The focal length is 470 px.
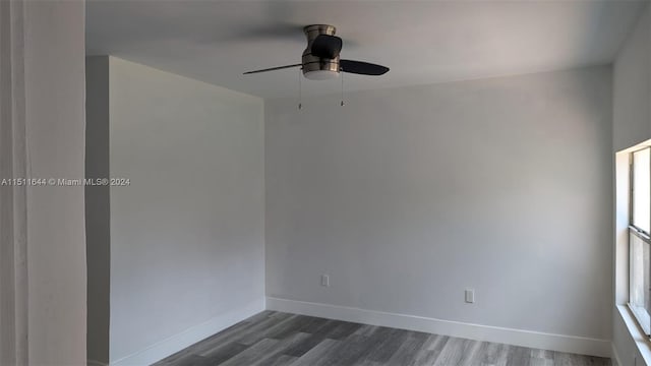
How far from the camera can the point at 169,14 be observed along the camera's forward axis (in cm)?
256

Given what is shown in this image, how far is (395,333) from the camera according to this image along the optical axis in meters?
4.52

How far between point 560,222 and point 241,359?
2962mm

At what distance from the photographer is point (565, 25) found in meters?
2.79

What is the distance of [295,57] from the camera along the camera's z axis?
11.4 ft

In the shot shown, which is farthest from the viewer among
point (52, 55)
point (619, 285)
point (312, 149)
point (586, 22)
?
point (312, 149)

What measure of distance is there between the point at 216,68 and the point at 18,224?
356 cm

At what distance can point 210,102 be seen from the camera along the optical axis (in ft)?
14.8

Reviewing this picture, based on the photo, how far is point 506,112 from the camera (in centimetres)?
418

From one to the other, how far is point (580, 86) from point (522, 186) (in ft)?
3.11

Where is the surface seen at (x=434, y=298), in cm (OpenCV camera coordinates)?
(106, 112, 453)

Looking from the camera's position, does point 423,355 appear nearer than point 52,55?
No

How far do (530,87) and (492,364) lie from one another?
7.73 ft

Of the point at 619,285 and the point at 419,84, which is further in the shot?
the point at 419,84

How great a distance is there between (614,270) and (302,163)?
120 inches

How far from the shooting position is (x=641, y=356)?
2.56m

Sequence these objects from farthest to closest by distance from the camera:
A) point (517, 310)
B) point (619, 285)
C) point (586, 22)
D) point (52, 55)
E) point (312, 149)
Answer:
point (312, 149) → point (517, 310) → point (619, 285) → point (586, 22) → point (52, 55)

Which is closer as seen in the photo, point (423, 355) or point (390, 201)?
point (423, 355)

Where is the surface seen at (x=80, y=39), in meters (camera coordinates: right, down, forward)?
(-0.28, -0.16, 0.53)

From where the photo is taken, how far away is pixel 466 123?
434 cm

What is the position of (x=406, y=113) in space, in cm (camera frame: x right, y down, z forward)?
(80, -69, 462)

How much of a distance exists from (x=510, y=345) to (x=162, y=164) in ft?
11.3

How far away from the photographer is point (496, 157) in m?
4.23
